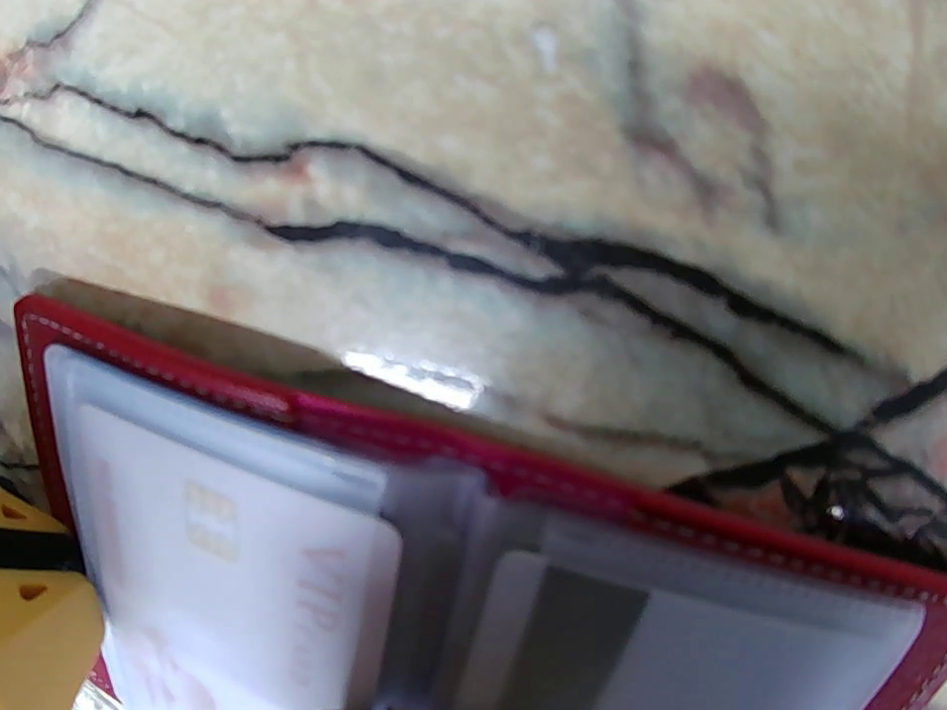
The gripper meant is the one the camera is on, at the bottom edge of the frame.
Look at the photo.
[request] Suppose you drive the end effector forward by 2 cm. Would you still come up short of the red card holder at (32, 396)? Answer yes or no.
[reply] Yes.
[request] Left or right: which way must the jaws travel to line up with the red card holder at (32, 396)?
[reply] Left, no doubt.
[request] To aim at the red card holder at (32, 396), must I shift up or down in what my camera sees?
[reply] The answer is up.
